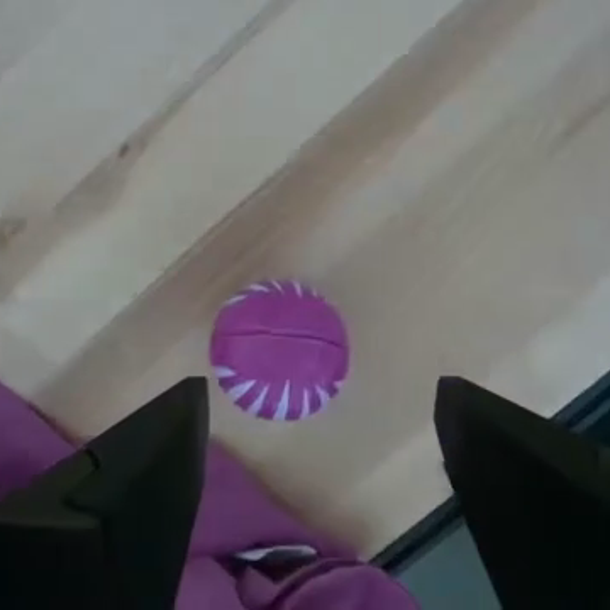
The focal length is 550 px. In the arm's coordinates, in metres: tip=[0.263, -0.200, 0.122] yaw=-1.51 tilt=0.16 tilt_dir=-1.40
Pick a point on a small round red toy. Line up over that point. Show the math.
Small round red toy: at (278, 346)
Spot straight below the gripper: (252, 256)
Gap right in the picture ≈ 0.005 m
Gap up in the picture ≈ -0.024 m
Picture right, in the arm's axes = (cos(yaw), sin(yaw)) = (cos(-1.51), sin(-1.51)) = (0.061, -0.998)
Picture up, in the arm's axes = (-sin(yaw), cos(yaw)) = (0.998, 0.061)
Move = gap right × picture right + gap up × picture up = 0.005 × (0.061, -0.998) + (-0.024) × (0.998, 0.061) = (-0.024, -0.006) m
Target = tip + move = (0.263, -0.200) + (-0.024, -0.006) = (0.239, -0.206) m
Distance to move = √((-0.024)² + (-0.006)²) = 0.025 m
Lined up to begin with (within 0.02 m)? 0.025 ≥ 0.02, so no
